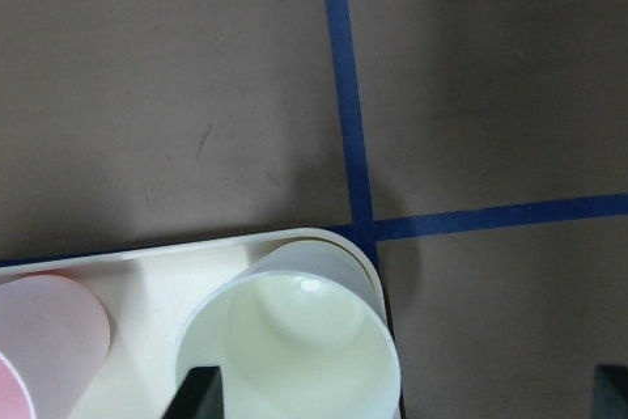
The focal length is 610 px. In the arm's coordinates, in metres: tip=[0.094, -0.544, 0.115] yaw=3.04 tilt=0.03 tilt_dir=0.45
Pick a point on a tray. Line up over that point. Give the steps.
Tray: pixel (149, 288)
Going straight down, the gripper lands at: (400, 256)
Error right in the picture ≈ -0.114 m
Error up in the picture ≈ -0.014 m
Picture right, in the arm's axes = (cos(yaw), sin(yaw)) = (cos(3.04), sin(3.04)) = (-0.995, 0.101)
Picture up, in the arm's axes = (-sin(yaw), cos(yaw)) = (-0.101, -0.995)
Move = error right × picture right + error up × picture up = -0.114 × (-0.995, 0.101) + (-0.014) × (-0.101, -0.995) = (0.115, 0.002) m
Target = tip + move = (0.094, -0.544) + (0.115, 0.002) = (0.209, -0.542) m
Distance to move = √(0.115² + 0.002²) = 0.115 m
Lined up before the move (within 0.02 m)? 0.115 ≥ 0.02, so no
